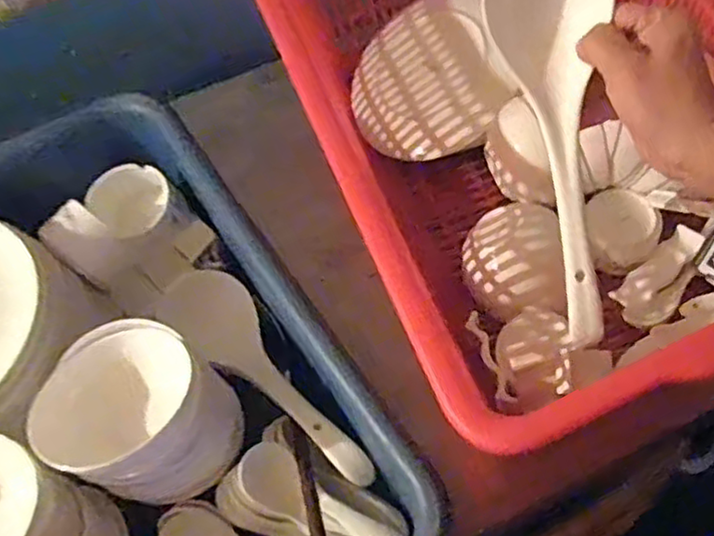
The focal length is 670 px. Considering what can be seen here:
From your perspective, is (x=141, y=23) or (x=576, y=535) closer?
(x=576, y=535)

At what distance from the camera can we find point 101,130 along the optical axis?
2.190 ft

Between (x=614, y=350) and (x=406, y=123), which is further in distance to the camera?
(x=406, y=123)

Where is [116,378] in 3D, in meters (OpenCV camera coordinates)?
(-0.174, 0.086, 0.562)

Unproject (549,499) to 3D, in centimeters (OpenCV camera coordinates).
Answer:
(19.3, 23.3, 64.0)

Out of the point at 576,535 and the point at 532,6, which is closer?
the point at 532,6

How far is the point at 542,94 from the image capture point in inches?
16.06

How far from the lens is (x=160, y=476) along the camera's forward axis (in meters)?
0.534

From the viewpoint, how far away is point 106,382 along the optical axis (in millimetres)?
556

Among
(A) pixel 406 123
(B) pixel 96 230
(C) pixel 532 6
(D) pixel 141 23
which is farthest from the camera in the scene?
(D) pixel 141 23

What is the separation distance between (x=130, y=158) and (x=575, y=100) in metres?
0.430

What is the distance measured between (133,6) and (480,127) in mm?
389

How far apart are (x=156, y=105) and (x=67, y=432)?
0.930 feet

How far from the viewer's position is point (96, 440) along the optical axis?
54.2 cm

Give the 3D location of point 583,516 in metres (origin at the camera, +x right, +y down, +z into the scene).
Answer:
(0.222, 0.245, 0.619)

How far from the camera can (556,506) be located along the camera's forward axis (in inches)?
25.02

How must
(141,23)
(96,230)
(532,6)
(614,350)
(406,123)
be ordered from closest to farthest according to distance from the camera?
(532,6) → (614,350) → (96,230) → (406,123) → (141,23)

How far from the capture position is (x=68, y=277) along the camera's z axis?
0.620 metres

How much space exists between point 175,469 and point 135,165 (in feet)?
0.938

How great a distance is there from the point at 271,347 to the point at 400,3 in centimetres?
43.6

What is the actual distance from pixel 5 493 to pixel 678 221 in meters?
0.600

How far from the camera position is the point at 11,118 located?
815 mm

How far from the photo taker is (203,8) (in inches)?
31.30
